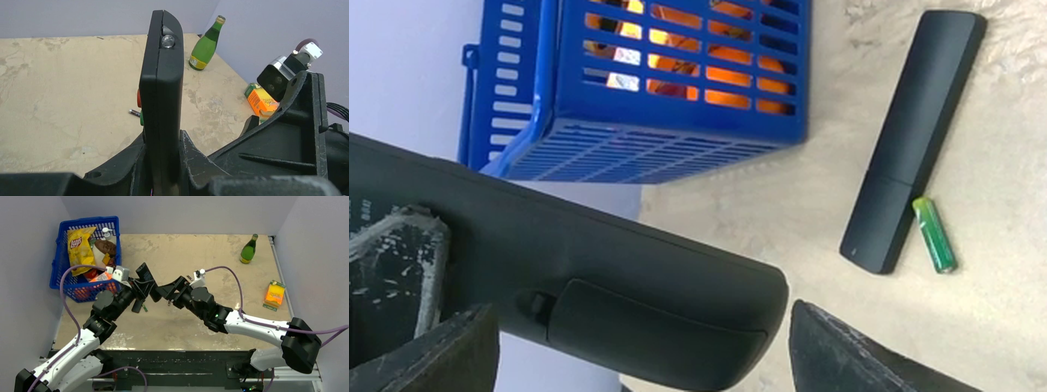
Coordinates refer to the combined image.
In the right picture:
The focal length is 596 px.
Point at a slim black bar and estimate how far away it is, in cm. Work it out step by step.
Position in the image: (910, 139)
Endpoints: (861, 266), (957, 12)
Apparent span = sqrt((957 - 861)^2 + (266 - 12)^2) = 272 px
Physical span: about 14.8 cm
Distance = focal length * physical span / apparent span = 596 * 14.8 / 272 = 32.4 cm
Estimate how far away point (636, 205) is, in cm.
69.1
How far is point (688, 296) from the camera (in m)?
0.153
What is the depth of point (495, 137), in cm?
57.2
